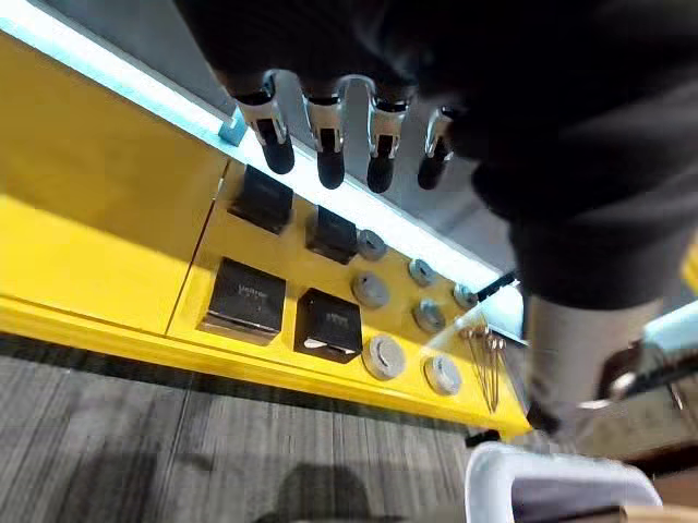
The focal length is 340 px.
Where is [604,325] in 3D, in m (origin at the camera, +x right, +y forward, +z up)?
(0.081, 0.109, -0.014)

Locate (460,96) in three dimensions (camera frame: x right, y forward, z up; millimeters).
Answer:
(23, 75, 42)

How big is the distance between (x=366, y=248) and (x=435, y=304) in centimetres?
21.7

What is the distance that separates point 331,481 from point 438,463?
0.353 meters

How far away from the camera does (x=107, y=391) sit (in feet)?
1.477

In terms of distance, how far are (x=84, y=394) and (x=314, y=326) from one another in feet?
1.032

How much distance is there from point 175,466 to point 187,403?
8.9cm

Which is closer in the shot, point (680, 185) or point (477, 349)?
point (680, 185)

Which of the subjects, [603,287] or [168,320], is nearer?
[603,287]

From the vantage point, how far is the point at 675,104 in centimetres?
6.7

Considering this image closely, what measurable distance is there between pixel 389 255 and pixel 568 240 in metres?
0.672

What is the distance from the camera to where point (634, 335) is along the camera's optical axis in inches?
4.40

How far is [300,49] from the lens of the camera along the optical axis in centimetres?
8.0

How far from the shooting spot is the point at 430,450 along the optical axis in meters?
0.848

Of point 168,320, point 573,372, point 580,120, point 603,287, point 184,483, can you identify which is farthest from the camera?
point 184,483

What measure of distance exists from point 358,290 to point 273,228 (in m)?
0.188

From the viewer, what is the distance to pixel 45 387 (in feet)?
1.329

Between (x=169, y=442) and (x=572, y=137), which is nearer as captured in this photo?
(x=572, y=137)

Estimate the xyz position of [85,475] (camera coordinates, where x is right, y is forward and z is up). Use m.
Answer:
(-0.330, 0.389, -0.234)

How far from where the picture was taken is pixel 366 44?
0.250 ft

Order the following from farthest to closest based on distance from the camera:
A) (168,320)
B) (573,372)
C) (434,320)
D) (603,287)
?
(434,320) > (168,320) > (573,372) > (603,287)

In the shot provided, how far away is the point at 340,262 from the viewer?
626 millimetres

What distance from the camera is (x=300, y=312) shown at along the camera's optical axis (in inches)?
19.17
